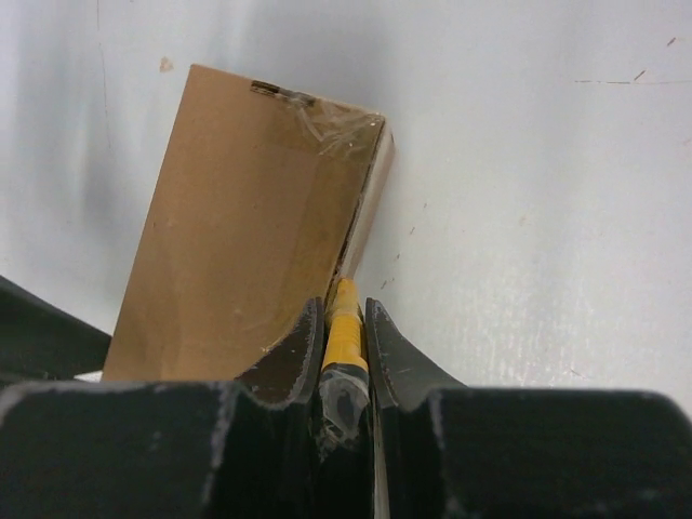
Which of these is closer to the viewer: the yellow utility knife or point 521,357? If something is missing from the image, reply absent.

The yellow utility knife

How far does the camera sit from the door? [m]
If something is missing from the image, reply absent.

absent

